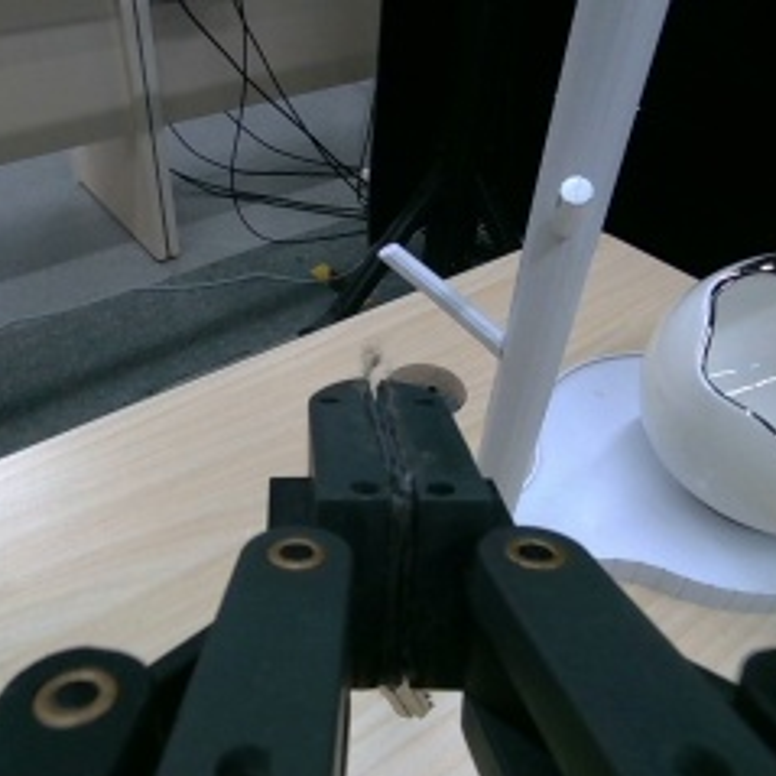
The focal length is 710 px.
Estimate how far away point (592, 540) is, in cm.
32.4
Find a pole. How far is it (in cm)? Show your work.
Location: (560, 264)
Edge pixels: (528, 236), (593, 256)
Size in pixels = sqrt((593 - 528)^2 + (256 - 236)^2) = 68 px
Real size: about 2.0 cm
Distance = focal length * real size / size in pixels = 710 * 2.0 / 68 = 20.9 cm
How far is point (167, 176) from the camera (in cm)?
161.8
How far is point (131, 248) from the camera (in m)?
1.800
